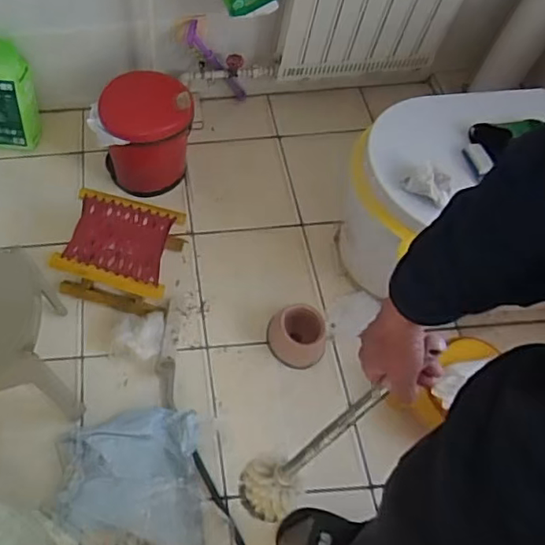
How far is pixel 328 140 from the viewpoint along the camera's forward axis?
5.452 feet

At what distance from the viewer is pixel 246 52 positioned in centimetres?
144.4

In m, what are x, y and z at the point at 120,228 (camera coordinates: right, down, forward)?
(-0.361, -0.105, 1.270)

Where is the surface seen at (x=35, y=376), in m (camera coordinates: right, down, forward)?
(-0.404, 0.172, 0.925)

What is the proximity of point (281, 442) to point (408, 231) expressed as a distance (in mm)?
549

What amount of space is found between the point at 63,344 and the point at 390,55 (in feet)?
3.810

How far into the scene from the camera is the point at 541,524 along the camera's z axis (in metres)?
0.427

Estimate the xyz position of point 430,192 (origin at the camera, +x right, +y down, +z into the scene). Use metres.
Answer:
(0.279, -0.161, 1.085)

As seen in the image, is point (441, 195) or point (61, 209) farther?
point (61, 209)

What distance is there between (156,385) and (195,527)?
0.923 feet

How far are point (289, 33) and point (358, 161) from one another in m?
0.444

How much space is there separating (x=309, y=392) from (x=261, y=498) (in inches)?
20.78

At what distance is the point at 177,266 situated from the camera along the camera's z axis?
141.1 cm

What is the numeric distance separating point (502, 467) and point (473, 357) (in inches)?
30.77

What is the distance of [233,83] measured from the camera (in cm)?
164.5

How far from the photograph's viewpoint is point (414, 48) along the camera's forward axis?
5.078 feet

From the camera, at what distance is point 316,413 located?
137.1 cm

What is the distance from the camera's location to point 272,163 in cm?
160.3

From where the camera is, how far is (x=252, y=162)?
1.590m
